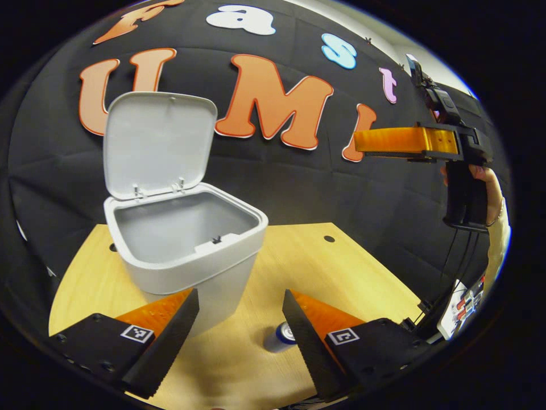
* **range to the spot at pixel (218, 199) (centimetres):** 36.5
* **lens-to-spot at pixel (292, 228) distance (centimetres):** 88.4
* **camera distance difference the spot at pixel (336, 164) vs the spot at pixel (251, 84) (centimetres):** 32.9
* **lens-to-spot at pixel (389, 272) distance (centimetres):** 65.7
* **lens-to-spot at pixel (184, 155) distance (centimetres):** 31.8
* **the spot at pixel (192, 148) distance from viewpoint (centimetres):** 32.5
